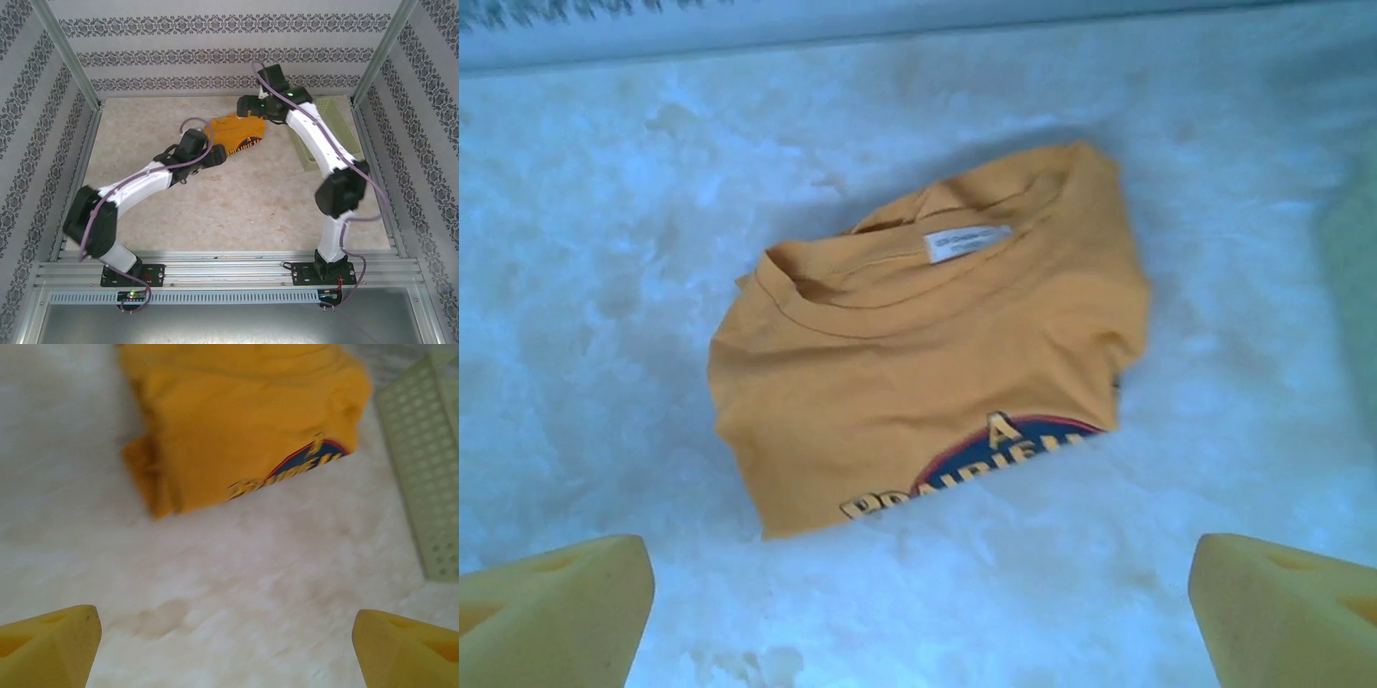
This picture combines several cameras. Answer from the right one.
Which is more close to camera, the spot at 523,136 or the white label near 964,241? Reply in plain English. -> That's the white label near 964,241.
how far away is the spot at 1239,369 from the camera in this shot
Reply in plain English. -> Roughly 305 millimeters.
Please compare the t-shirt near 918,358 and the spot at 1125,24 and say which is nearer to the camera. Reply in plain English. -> The t-shirt near 918,358 is closer.
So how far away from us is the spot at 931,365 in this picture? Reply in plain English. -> Roughly 285 millimeters from the viewpoint.
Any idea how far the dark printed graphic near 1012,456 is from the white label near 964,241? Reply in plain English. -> I'd say 117 millimeters.
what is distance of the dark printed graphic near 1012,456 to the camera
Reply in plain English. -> Close to 305 millimeters.
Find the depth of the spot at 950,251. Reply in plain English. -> 291 millimeters or so.
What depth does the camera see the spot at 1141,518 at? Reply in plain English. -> 302 millimeters from the camera.
